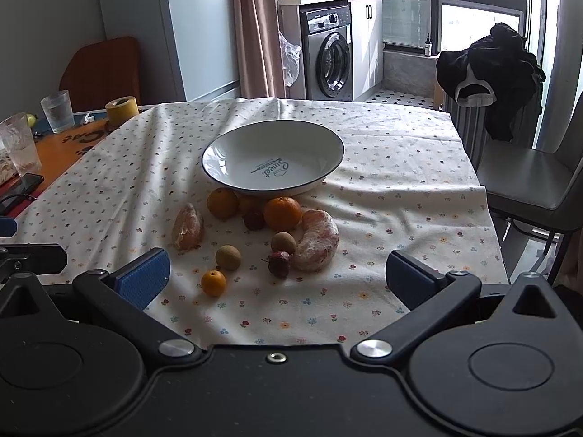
Rejecting the object shown lower in the frame, which of the yellow tape roll or the small orange fruit seen at <222, 203> would be chosen?
the yellow tape roll
Would sliding the small orange fruit seen at <222, 203> a little leftward in the image bring it nearer to the yellow tape roll?
yes
If the column index for the dark fruit seen at <278, 260> were accidentally copied from the yellow tape roll, would it be too large or too small, with columns numbered left to right?
too small
Suppose you tipped the photo onto its side so its top edge faced right. Which of the small orange fruit seen at <222, 203> or the yellow tape roll would sit nearer the left edge?
the small orange fruit
Is it false that the yellow tape roll is closer to the camera than the small orange fruit seen at <222, 203>?
yes
If a sonar at the camera pinged, whose echo would come back first, the yellow tape roll or the small orange fruit seen at <222, 203>?
the small orange fruit
